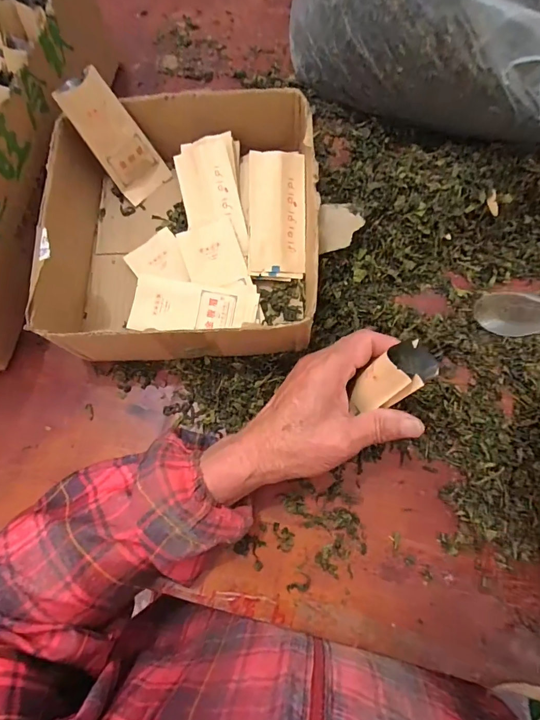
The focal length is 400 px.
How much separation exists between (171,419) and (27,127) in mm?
269

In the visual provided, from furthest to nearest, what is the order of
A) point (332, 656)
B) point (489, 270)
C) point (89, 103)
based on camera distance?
1. point (489, 270)
2. point (89, 103)
3. point (332, 656)

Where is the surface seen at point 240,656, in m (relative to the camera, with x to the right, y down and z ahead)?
(-0.020, 0.205, 0.272)

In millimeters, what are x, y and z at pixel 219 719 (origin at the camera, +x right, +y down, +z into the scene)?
(-29, 205, 225)

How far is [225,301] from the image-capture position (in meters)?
0.360

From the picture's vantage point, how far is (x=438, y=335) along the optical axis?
36.7 centimetres

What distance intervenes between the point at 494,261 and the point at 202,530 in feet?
1.174

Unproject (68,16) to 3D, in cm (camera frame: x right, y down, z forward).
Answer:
(-17.8, -30.3, 35.8)

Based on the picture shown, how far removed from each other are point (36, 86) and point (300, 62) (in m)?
0.261

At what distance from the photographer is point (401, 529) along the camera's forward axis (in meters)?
0.329

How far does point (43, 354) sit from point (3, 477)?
0.371 ft

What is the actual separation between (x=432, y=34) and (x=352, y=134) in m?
0.122

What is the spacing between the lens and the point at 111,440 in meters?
0.358

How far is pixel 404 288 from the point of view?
384mm

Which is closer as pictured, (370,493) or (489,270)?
(370,493)

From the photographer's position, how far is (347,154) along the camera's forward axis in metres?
0.425

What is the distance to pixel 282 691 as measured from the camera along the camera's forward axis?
24.1 centimetres

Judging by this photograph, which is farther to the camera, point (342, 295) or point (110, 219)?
point (110, 219)

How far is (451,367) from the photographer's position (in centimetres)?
36.5

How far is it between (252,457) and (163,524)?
7.5 centimetres

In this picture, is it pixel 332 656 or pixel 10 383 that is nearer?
pixel 332 656

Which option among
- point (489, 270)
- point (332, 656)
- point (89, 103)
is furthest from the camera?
point (489, 270)

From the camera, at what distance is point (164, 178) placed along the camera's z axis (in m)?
0.412
